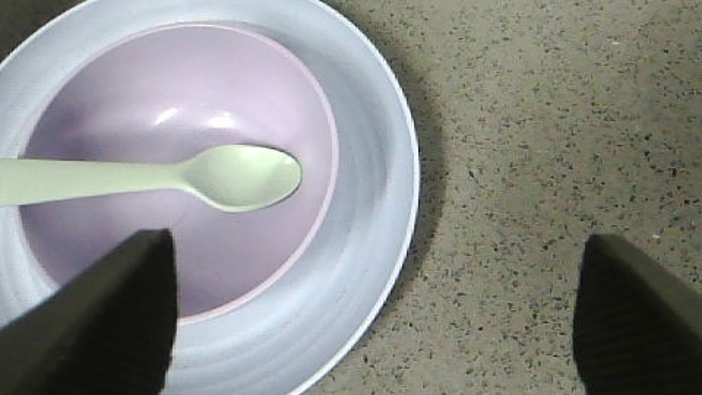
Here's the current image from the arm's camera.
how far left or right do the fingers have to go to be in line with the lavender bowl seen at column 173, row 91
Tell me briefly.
Estimate: 10.1 centimetres left.
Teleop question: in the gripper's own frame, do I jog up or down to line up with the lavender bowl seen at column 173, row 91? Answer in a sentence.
Go down.
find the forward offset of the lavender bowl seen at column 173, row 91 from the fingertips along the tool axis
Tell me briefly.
About 23.5 centimetres.
